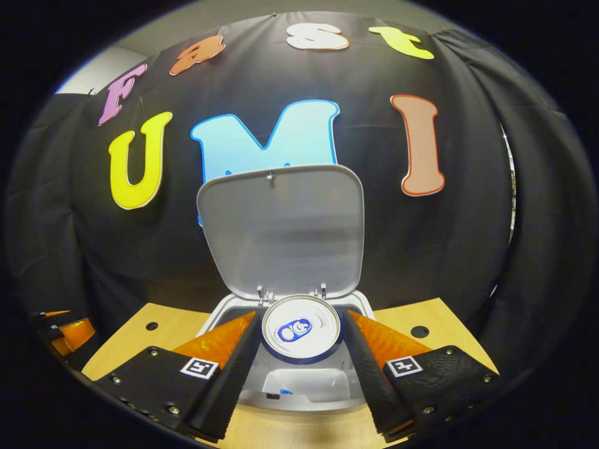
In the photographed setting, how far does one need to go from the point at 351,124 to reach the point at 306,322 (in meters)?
0.42

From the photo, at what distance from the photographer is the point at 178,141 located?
41.4 cm

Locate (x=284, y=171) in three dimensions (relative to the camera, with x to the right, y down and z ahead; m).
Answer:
(-0.014, -0.056, 0.184)

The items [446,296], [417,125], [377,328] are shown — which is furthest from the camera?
[446,296]

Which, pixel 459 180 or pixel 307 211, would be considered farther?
pixel 459 180

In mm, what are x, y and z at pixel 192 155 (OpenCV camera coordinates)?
(-252, -195, 420)

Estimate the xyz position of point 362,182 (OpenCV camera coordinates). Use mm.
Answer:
(136, -105, 422)

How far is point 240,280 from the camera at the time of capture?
0.828 feet

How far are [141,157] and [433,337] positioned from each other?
101.1cm

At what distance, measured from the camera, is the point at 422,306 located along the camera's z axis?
1.806 feet

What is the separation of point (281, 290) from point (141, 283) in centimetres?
67.7

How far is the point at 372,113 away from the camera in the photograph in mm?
370

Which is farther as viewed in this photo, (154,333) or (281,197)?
(154,333)

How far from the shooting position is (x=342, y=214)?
0.20m

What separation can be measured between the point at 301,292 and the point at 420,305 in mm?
550

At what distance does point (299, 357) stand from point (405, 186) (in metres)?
0.45

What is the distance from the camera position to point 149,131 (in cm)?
40.8

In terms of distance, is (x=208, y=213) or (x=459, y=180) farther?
(x=459, y=180)

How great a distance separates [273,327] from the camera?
0.12 metres

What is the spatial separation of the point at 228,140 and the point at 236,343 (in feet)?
1.40

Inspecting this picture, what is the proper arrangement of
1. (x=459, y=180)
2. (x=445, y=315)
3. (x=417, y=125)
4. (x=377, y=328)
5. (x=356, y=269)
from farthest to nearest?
(x=445, y=315) → (x=459, y=180) → (x=417, y=125) → (x=356, y=269) → (x=377, y=328)

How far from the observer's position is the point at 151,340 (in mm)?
429

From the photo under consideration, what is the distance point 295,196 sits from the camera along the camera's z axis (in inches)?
7.72
